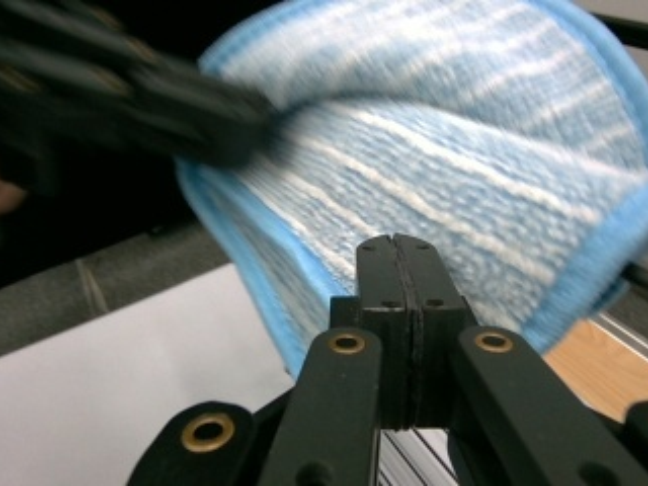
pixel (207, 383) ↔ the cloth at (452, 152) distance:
330 millimetres.
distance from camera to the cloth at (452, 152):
125 millimetres.
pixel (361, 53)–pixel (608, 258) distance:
95 millimetres.
